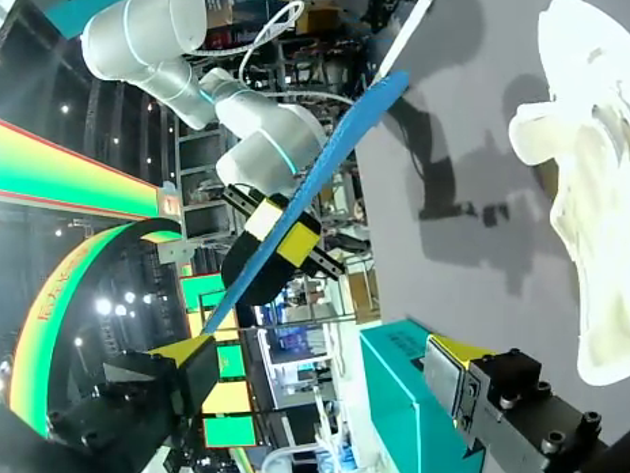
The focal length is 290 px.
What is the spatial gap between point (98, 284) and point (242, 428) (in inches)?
187.81

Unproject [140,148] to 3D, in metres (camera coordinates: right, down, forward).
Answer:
(-4.005, -1.975, 5.472)

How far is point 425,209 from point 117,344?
597.4 cm

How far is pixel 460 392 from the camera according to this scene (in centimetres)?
7.3

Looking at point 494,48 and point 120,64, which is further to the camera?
point 120,64

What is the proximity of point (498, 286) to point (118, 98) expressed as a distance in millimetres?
6906

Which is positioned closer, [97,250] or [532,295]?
[532,295]

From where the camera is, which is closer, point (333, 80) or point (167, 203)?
point (333, 80)

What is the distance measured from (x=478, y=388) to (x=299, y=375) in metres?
6.891

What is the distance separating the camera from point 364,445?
4077 mm

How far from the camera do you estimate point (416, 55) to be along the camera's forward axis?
0.441 m

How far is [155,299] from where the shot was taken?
229.47 inches

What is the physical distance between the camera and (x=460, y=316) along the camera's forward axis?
1.476ft

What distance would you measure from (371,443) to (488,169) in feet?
17.666

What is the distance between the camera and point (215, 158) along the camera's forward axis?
2.221 meters

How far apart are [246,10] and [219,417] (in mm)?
8484

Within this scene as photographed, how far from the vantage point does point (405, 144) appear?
1.894 ft

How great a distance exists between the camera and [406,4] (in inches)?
58.70

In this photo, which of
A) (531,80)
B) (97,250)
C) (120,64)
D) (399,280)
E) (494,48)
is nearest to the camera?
(531,80)

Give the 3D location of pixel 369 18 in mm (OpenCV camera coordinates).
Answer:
(458, -1972, 2015)

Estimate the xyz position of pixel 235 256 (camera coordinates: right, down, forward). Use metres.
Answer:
(-0.076, 0.019, 0.268)

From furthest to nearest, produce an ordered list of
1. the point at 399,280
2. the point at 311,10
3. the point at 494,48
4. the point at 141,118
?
the point at 141,118, the point at 311,10, the point at 399,280, the point at 494,48

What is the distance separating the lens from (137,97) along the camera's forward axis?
5180 millimetres
